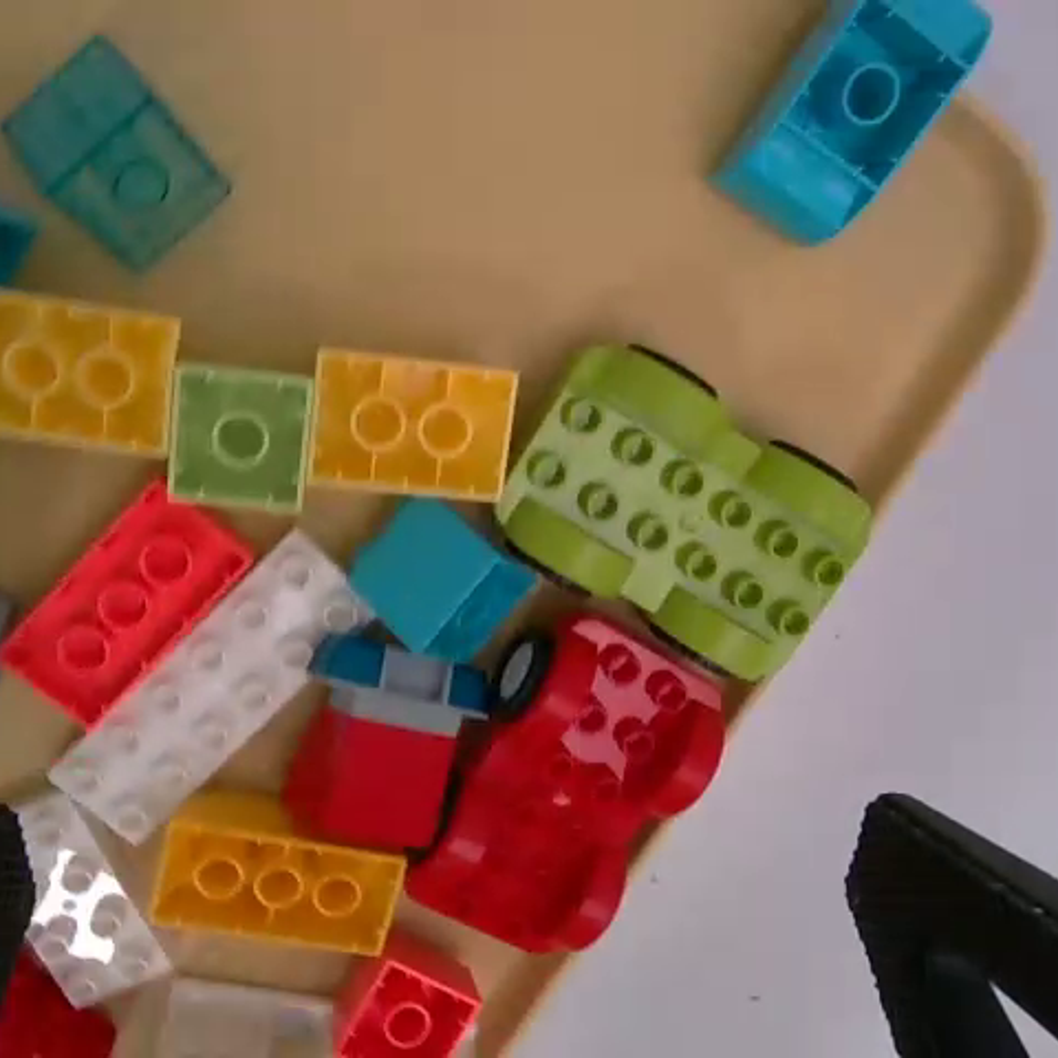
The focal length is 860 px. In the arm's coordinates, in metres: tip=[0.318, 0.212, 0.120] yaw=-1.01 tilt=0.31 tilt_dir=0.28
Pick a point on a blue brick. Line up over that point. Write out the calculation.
Blue brick: pixel (433, 578)
Spot straight below the gripper: (398, 593)
Offset right in the picture ≈ 0.008 m
Offset up in the picture ≈ 0.004 m
Picture right, in the arm's axes = (cos(yaw), sin(yaw)) = (cos(-1.01), sin(-1.01)) = (0.532, -0.847)
Picture up, in the arm's axes = (-sin(yaw), cos(yaw)) = (0.847, 0.532)
Move = offset right × picture right + offset up × picture up = 0.008 × (0.532, -0.847) + 0.004 × (0.847, 0.532) = (0.008, -0.005) m
New position = tip + move = (0.318, 0.212) + (0.008, -0.005) = (0.326, 0.207) m
Distance to move = √(0.008² + (-0.005)²) = 0.009 m
Lined up before moving (within 0.02 m)? 0.009 < 0.02, so yes
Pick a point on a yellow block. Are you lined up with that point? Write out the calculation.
Yellow block: pixel (51, 369)
Spot straight below the gripper: (398, 593)
Offset right in the picture ≈ -0.079 m
Offset up in the picture ≈ 0.055 m
Picture right, in the arm's axes = (cos(yaw), sin(yaw)) = (cos(-1.01), sin(-1.01)) = (0.532, -0.847)
Picture up, in the arm's axes = (-sin(yaw), cos(yaw)) = (0.847, 0.532)
Move = offset right × picture right + offset up × picture up = -0.079 × (0.532, -0.847) + 0.055 × (0.847, 0.532) = (0.005, 0.096) m
New position = tip + move = (0.318, 0.212) + (0.005, 0.096) = (0.323, 0.308) m
Distance to move = √(0.005² + 0.096²) = 0.096 m
Lined up (within 0.02 m)? 0.096 ≥ 0.02, so no
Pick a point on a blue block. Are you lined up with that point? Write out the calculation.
Blue block: pixel (878, 71)
Spot straight below the gripper: (398, 593)
Offset right in the picture ≈ 0.110 m
Offset up in the picture ≈ 0.122 m
Picture right, in the arm's axes = (cos(yaw), sin(yaw)) = (cos(-1.01), sin(-1.01)) = (0.532, -0.847)
Picture up, in the arm's axes = (-sin(yaw), cos(yaw)) = (0.847, 0.532)
Move = offset right × picture right + offset up × picture up = 0.110 × (0.532, -0.847) + 0.122 × (0.847, 0.532) = (0.162, -0.028) m
New position = tip + move = (0.318, 0.212) + (0.162, -0.028) = (0.480, 0.184) m
Distance to move = √(0.162² + (-0.028)²) = 0.164 m
Lined up (within 0.02 m)? 0.164 ≥ 0.02, so no
